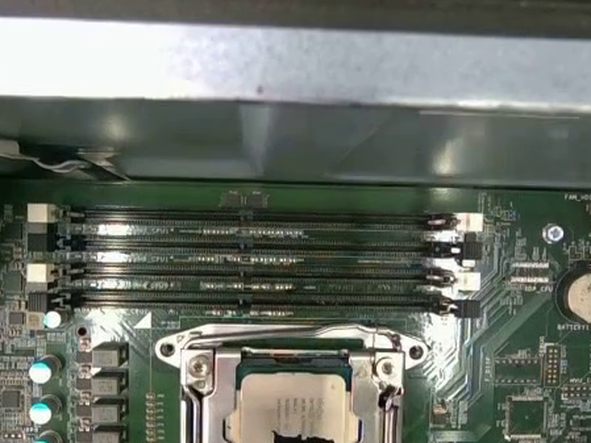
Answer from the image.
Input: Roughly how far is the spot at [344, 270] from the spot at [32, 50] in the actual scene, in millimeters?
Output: It's about 162 mm.
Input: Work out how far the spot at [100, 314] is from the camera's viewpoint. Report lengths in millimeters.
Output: Looks like 192 mm.
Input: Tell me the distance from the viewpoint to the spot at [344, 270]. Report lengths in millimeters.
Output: Estimated at 198 mm.
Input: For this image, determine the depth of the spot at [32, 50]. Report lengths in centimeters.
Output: About 5 cm from the camera.
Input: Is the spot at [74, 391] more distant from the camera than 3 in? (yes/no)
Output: yes
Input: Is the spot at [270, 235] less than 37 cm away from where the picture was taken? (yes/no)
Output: yes
